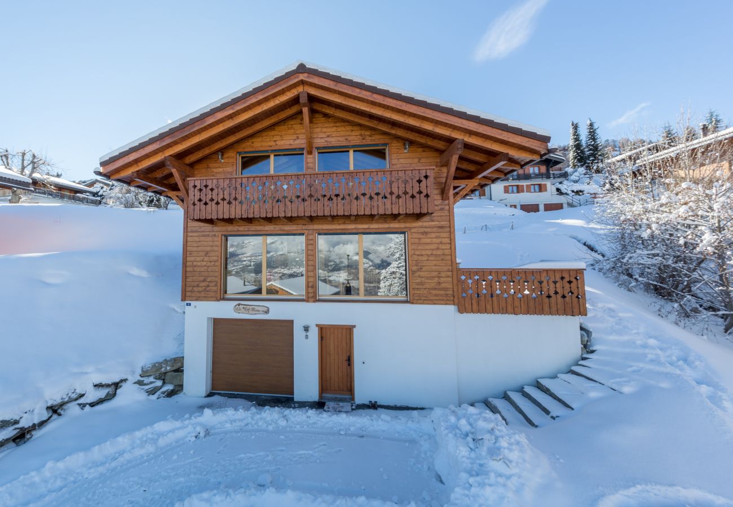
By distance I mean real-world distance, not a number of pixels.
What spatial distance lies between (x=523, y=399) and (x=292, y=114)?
10292 mm

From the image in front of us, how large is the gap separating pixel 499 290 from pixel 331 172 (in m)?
5.68

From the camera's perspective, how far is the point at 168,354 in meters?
8.54

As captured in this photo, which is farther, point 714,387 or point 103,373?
point 103,373

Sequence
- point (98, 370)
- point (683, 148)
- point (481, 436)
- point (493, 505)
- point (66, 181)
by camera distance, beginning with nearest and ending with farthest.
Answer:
point (493, 505) < point (481, 436) < point (98, 370) < point (683, 148) < point (66, 181)

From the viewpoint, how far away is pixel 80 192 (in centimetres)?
3781

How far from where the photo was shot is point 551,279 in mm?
7227

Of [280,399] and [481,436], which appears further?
[280,399]

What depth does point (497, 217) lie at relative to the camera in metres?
30.8

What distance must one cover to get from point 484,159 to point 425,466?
26.4ft

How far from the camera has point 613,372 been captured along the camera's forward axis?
618 centimetres

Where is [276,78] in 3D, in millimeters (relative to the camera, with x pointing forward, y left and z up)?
(7773, 2568, 5000)

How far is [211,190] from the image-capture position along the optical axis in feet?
26.2

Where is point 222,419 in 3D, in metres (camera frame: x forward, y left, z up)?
(6.89, 3.65, -4.20)

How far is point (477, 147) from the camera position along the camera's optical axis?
7961 millimetres

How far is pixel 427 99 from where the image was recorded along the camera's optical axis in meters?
7.28

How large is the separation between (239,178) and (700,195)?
45.8 ft

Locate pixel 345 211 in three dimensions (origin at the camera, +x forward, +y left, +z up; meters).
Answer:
(7.44, 0.56, 1.15)

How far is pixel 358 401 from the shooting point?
7.81 m

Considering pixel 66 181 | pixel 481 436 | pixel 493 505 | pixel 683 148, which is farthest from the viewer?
pixel 66 181

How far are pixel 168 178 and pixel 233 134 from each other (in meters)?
3.08

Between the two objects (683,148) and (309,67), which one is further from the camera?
(683,148)

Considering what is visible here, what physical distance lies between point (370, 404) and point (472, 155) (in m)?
7.92
